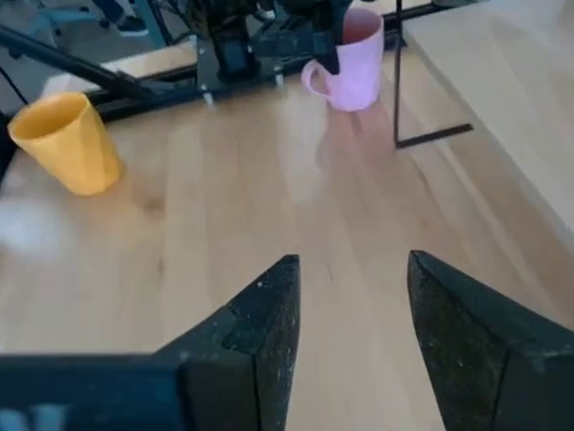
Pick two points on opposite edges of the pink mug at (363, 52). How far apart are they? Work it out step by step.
True size: about 11.0 cm
Edges: (327, 100), (383, 27)
Size in pixels = sqrt((383 - 327)^2 + (100 - 27)^2) = 92 px
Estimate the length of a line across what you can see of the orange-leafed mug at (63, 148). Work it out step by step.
True size: about 7.9 cm
Edges: (40, 165), (102, 122)
Size in pixels = sqrt((102 - 40)^2 + (165 - 122)^2) = 75 px
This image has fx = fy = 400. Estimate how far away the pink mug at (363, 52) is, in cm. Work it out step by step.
Distance = focal length * true size / size in pixels = 400 * 11.0 / 92 = 47.8 cm
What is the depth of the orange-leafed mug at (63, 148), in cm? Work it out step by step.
Distance = focal length * true size / size in pixels = 400 * 7.9 / 75 = 42.1 cm
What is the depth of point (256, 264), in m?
0.385
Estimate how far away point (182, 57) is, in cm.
67.6
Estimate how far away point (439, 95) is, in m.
0.510
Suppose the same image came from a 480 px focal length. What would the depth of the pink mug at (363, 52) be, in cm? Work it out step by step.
Distance = focal length * true size / size in pixels = 480 * 11.0 / 92 = 57.4 cm
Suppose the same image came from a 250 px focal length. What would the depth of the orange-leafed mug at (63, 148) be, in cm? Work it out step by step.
Distance = focal length * true size / size in pixels = 250 * 7.9 / 75 = 26.3 cm
